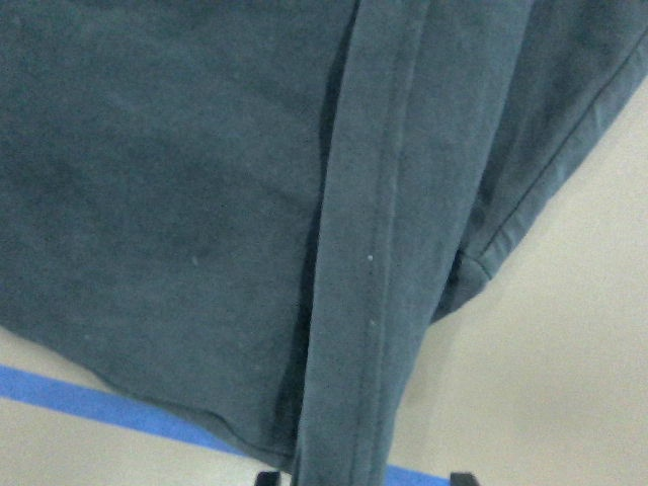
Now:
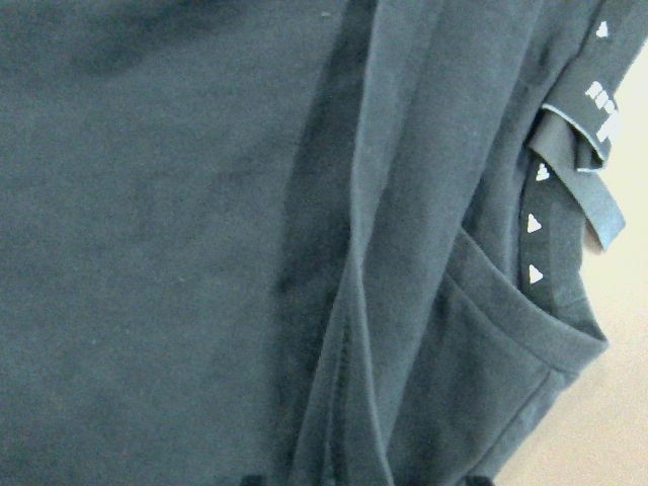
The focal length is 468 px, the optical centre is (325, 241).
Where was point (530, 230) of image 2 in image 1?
out of view
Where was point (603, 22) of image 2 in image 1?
out of view
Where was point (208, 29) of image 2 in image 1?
out of view
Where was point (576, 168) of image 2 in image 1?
out of view
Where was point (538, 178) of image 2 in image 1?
out of view
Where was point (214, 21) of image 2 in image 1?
out of view
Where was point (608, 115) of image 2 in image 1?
out of view
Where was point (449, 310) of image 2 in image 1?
out of view
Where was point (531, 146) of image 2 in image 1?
out of view
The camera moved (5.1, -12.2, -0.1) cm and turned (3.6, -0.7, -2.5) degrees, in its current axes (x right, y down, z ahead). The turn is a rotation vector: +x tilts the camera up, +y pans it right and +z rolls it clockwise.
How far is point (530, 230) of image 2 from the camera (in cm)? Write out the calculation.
Same point in image 1: out of view, so can't triangulate
Estimated depth ≈ 17.6 cm
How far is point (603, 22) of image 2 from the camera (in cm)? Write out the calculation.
Same point in image 1: out of view, so can't triangulate
Estimated depth ≈ 17.5 cm
